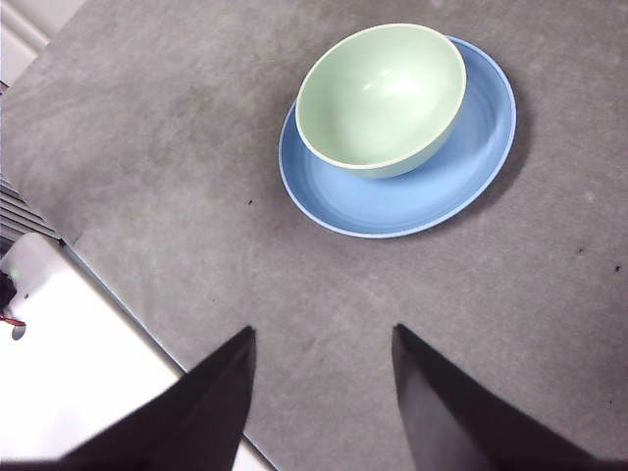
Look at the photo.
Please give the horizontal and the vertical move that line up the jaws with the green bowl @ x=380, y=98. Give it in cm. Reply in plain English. Jog 5.3 centimetres to the right and 4.1 centimetres up.
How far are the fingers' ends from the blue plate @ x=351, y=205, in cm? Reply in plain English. Around 26.9 centimetres to the blue plate.
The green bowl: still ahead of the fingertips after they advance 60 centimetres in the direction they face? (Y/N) N
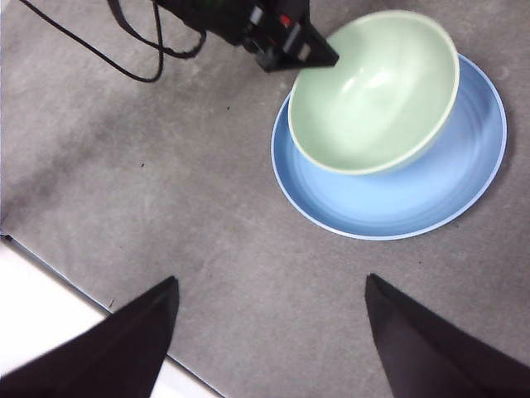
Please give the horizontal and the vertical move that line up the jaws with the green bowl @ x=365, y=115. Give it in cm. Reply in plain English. Jog 8.7 centimetres to the right and 1.8 centimetres up.
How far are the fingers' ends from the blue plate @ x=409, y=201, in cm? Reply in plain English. Around 23.6 centimetres to the blue plate.
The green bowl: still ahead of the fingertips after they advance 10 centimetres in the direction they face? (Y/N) Y
